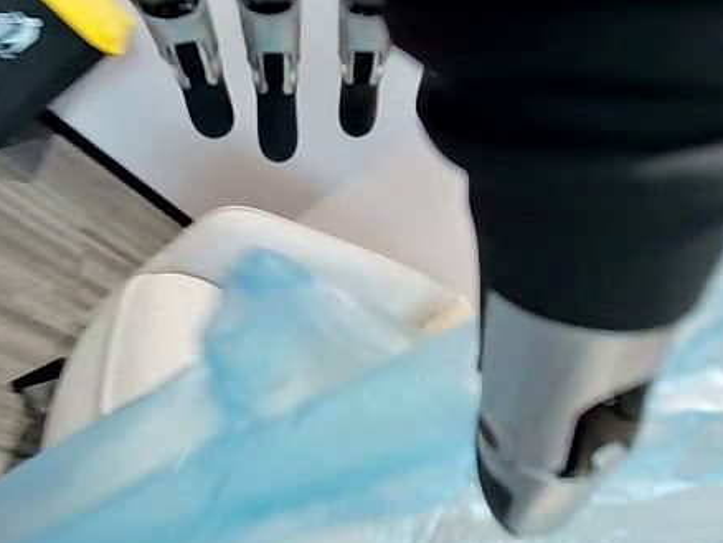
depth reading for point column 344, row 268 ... 90.8 centimetres.
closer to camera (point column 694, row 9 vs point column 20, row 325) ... Point column 694, row 9.
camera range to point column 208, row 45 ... 14.1 centimetres.
